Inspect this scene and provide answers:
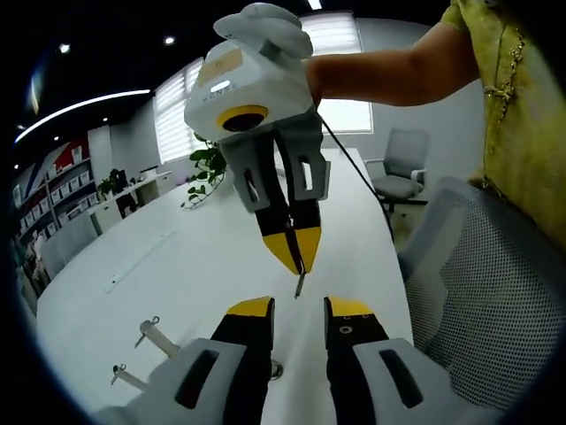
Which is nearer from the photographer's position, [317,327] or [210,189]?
[317,327]

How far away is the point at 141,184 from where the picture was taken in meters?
2.271

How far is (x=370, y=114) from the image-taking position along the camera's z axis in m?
1.855

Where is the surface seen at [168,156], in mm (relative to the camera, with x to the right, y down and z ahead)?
(-2616, -1227, 3042)

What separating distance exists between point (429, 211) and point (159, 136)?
439.3 cm

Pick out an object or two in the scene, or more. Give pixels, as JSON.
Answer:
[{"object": "thin cotter pin", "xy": [301, 285]}]

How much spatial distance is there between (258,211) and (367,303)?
0.183 metres

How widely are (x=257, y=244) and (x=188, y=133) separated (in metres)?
3.357

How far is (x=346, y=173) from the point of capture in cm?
80.3

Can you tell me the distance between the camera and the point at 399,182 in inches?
57.07

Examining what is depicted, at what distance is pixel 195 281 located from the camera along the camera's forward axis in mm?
285

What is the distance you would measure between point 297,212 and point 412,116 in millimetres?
2369

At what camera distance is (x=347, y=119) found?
1.984 metres

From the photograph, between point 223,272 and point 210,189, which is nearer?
point 223,272

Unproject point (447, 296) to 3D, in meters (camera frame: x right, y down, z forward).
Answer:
(0.186, 0.098, 0.158)

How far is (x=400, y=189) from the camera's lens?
132.2cm

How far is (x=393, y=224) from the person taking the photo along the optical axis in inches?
67.02
